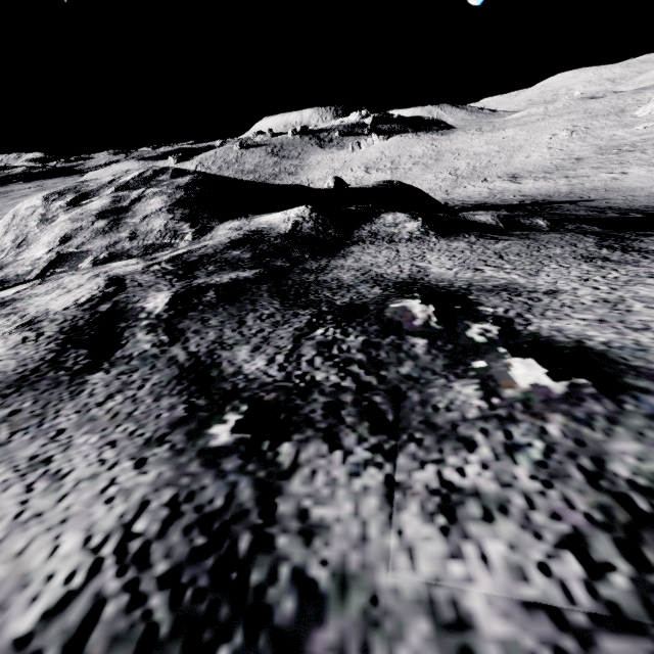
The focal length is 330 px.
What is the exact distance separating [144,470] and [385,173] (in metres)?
64.2

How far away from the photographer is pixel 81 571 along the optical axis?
555 mm

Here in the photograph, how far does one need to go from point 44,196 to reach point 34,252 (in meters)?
2.23

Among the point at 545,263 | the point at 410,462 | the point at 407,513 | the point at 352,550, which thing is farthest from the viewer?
the point at 545,263

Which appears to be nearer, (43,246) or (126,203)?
(43,246)

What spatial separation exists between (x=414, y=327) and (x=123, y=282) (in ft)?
5.90

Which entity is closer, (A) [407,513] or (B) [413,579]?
(B) [413,579]

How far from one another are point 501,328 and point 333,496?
94cm

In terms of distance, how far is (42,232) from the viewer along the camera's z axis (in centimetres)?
468

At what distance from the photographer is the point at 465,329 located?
1.27 meters

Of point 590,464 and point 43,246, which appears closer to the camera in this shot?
point 590,464

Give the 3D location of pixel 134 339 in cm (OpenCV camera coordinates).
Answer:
(-83, 5, 141)

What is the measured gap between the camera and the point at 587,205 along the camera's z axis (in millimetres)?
17672

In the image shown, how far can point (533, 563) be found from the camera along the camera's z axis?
522 mm

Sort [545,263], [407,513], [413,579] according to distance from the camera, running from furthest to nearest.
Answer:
[545,263]
[407,513]
[413,579]

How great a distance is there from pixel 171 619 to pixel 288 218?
3.38 meters

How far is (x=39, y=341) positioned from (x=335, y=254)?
194 cm

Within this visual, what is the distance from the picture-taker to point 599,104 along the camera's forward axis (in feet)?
167

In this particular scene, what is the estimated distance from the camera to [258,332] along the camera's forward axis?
143 centimetres

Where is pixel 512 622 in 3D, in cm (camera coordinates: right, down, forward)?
(26, 42, 46)

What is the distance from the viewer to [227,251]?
2619 mm

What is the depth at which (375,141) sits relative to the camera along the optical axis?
2933 inches

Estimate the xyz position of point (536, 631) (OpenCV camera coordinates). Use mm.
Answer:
(290, 419, 451)
